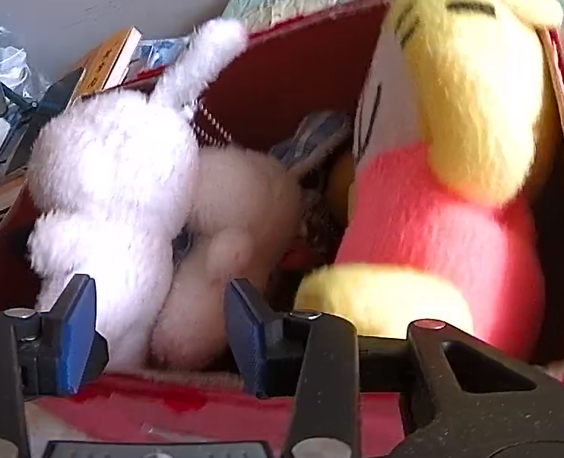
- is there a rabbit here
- yes
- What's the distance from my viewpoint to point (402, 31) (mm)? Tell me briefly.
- Relative to the camera, point (402, 31) sits at a depth of 179 mm.
